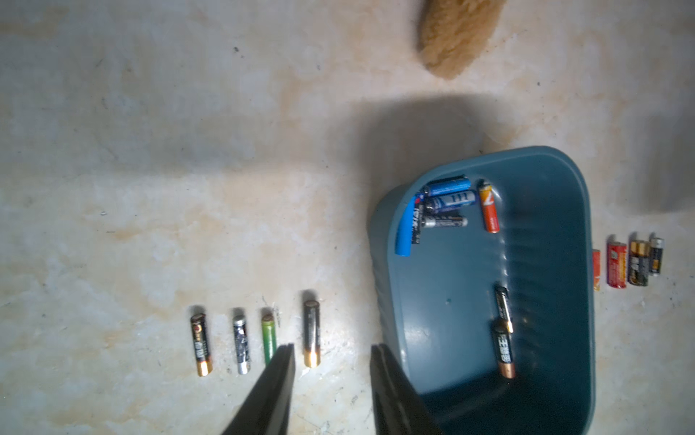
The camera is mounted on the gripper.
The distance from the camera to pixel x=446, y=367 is 9.4 inches.
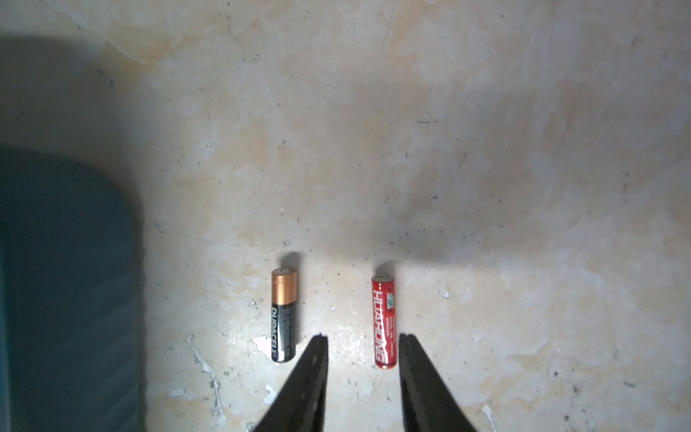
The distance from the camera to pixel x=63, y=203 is 3.9 inches.
